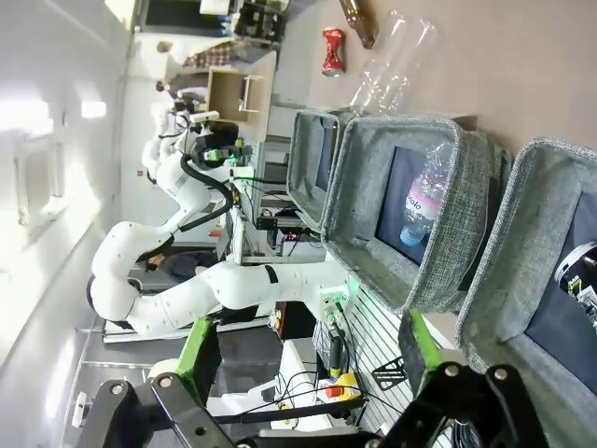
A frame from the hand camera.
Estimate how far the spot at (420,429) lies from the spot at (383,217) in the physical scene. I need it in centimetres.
52.8 cm

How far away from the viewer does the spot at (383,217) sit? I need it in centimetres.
58.1 cm

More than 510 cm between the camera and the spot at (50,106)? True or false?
False

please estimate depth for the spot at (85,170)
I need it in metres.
3.601 m

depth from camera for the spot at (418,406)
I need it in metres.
0.078 m

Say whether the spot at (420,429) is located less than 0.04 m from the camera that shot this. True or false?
False

